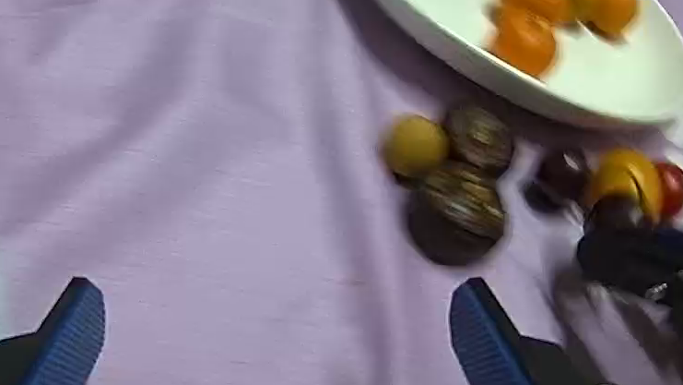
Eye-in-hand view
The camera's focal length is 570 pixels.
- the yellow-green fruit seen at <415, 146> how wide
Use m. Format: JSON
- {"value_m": 0.026}
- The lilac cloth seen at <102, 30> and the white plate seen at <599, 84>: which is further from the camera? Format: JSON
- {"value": "white plate"}
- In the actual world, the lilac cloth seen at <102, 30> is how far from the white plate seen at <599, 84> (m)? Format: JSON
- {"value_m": 0.274}
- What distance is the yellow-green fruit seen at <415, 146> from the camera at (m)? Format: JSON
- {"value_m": 0.212}
